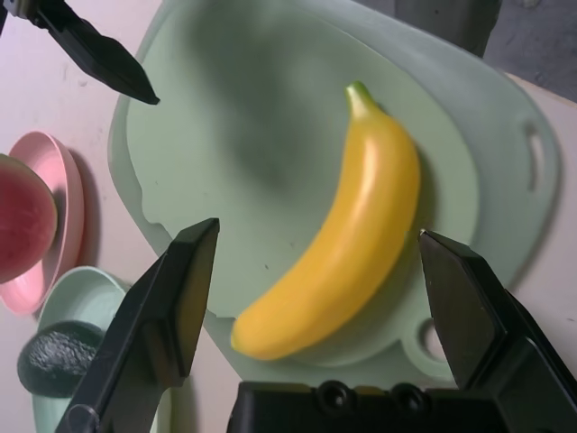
Estimate depth: the point at [159, 235]. Answer in m. 0.291
Of the point at [131, 68] and the point at [146, 315], which one is farther from the camera? point at [131, 68]
If I'm looking through this camera, how far away is the point at [496, 217]? Answer in m. 0.147
Is the point at [461, 83] further back in the scene than the point at [214, 170]? No
Tell me the distance from the viewpoint to the point at [526, 184]. Answer in m. 0.143
